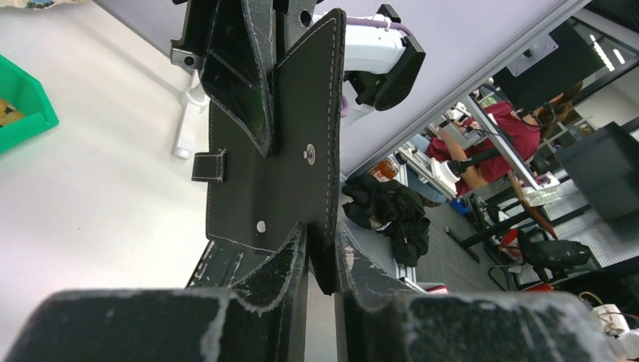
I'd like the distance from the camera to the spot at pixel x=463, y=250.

From the viewpoint of this photo, the spot at pixel x=463, y=250 is 361.4 cm away.

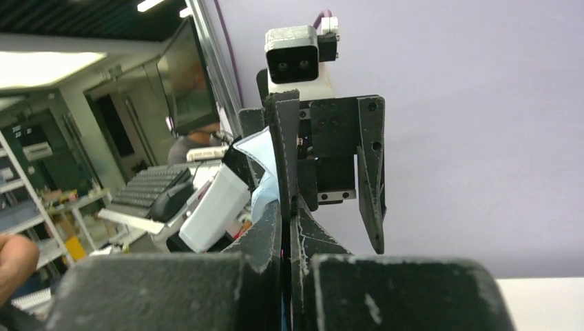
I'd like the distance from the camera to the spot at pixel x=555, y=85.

From the viewpoint of this photo, the spot at pixel x=555, y=85 is 51.0 cm away.

